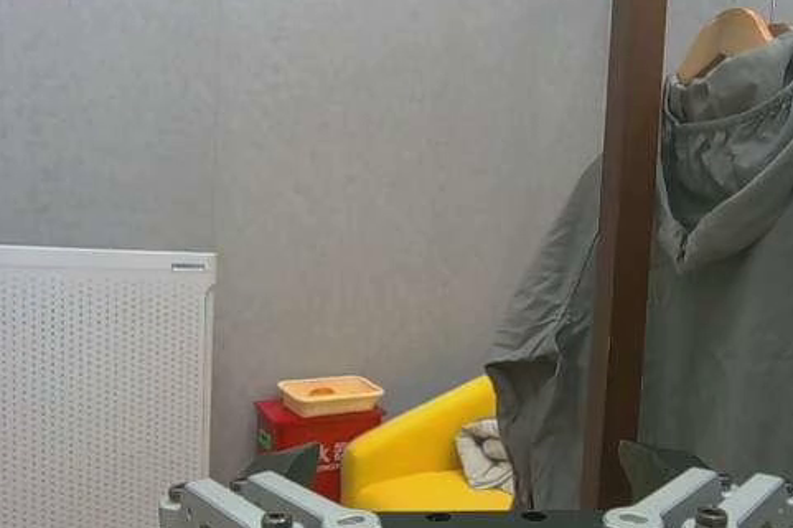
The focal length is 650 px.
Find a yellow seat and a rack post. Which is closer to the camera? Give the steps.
Yellow seat: at (404, 466), depth: about 193.4 cm
Rack post: at (630, 4), depth: about 57.0 cm
Depths: 57.0 < 193.4
Closer: rack post
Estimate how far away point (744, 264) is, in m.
0.557
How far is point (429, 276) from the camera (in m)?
2.269
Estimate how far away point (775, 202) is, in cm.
52.6
